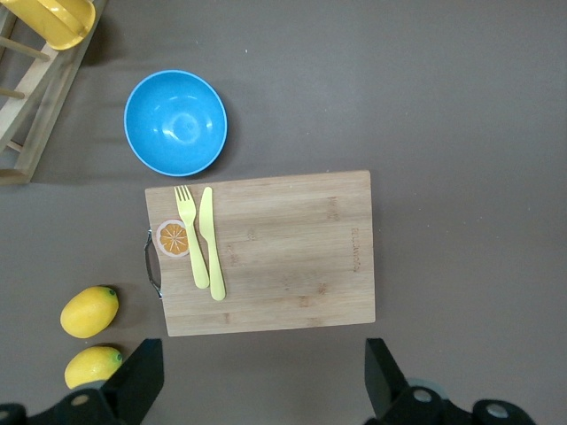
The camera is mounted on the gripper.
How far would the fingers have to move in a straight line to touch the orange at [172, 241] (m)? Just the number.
0.382

